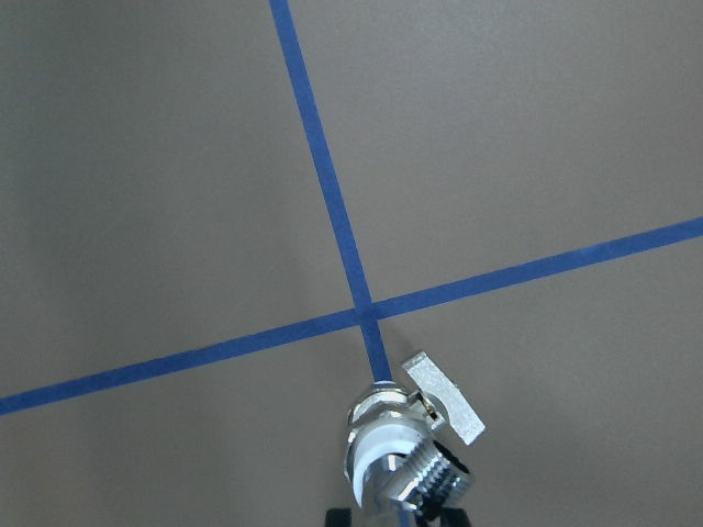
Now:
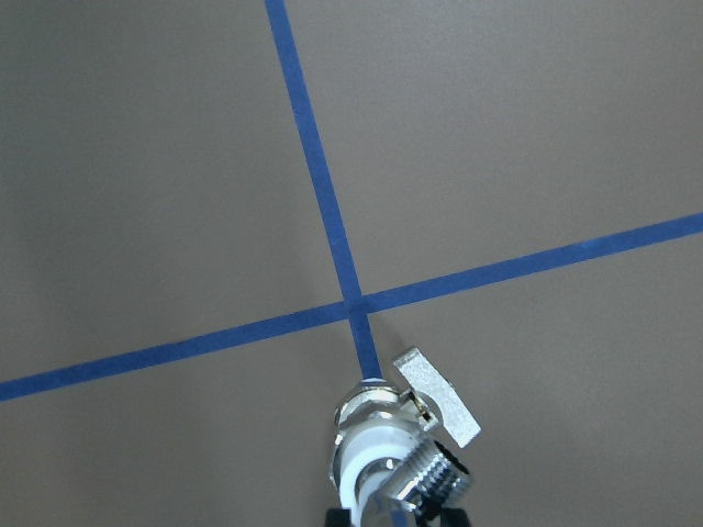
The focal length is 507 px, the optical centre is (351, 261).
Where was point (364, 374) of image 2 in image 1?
[375, 377]
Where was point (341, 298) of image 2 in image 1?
[352, 305]
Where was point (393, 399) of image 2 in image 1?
[402, 399]
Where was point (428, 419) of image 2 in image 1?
[435, 418]
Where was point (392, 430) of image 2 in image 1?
[401, 428]
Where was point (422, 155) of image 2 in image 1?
[427, 168]
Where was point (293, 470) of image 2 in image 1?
[310, 468]
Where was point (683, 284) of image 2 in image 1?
[679, 288]
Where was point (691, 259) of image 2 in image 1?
[686, 264]
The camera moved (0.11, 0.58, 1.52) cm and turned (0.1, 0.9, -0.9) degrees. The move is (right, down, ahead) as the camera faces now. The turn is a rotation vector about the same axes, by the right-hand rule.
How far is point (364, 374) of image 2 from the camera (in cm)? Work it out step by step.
Same point in image 1: (375, 377)
Lens distortion: small
Without the rotation = (375, 377) rotated by (-0.1, -0.9, 0.9) degrees = (365, 378)
Shift in y = 378 − 374 = 4 px, too small to triangulate
Depth by eye ≈ 27.0 cm
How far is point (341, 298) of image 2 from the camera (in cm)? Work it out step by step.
Same point in image 1: (352, 305)
Lens distortion: small
Without the rotation = (352, 305) rotated by (-0.1, -0.9, 0.9) degrees = (343, 306)
Shift in y = 306 − 298 = 8 px, too small to triangulate
Depth by eye ≈ 27.0 cm
